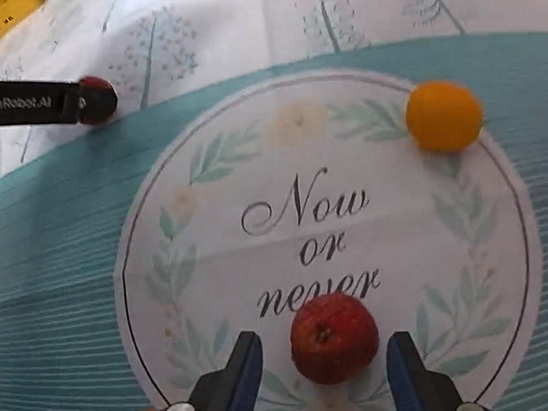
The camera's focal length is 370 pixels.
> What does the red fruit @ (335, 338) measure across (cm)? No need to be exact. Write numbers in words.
Three centimetres
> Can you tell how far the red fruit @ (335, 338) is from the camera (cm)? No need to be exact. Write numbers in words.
Twelve centimetres
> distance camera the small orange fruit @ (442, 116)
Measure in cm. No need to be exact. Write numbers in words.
Fourteen centimetres
